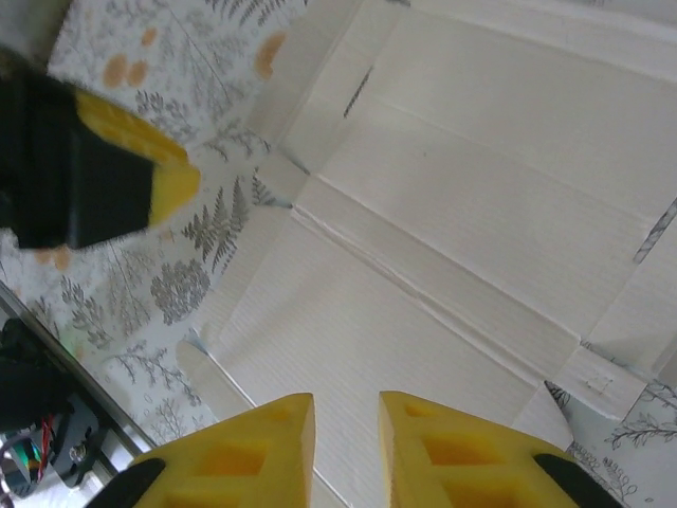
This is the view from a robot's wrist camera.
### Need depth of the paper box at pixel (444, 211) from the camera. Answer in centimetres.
~24.5 centimeters

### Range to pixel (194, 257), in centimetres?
~33.6 centimeters

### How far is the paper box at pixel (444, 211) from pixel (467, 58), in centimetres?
~9.7 centimeters

